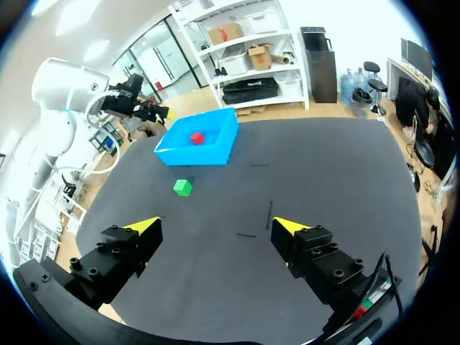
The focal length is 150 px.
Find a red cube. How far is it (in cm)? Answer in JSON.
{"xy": [197, 137], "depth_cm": 46.1}
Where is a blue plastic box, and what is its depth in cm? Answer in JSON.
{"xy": [216, 149], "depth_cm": 34.4}
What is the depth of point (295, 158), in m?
0.318
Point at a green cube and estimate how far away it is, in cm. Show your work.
Location: (182, 187)
Edge pixels: (173, 187), (192, 187)
Span in pixels = 192 - 173 = 19 px
Physical span ≈ 4.7 cm
Depth = focal length · physical span / span in pixels = 150 · 4.7 / 19 = 37.1 cm
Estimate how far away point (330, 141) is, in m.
0.303
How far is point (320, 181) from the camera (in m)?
0.258
